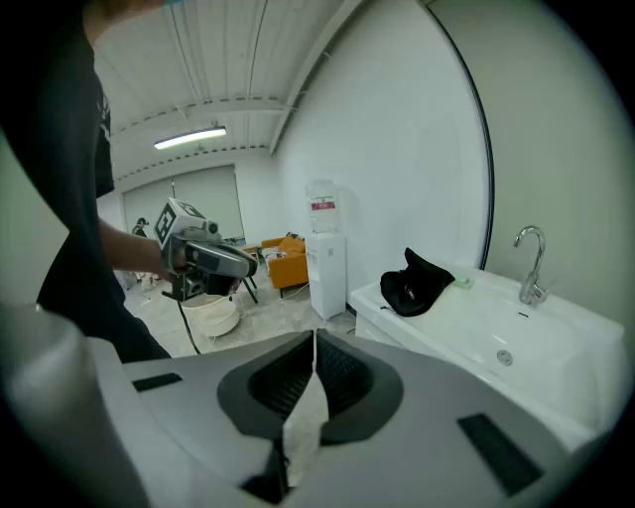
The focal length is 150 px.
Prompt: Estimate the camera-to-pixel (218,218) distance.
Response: Around 338 cm.

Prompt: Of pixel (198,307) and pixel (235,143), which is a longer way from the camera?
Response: Pixel (235,143) lies farther out.

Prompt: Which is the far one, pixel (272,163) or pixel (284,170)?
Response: It would be pixel (272,163).

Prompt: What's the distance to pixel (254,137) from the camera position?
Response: 272 cm from the camera.

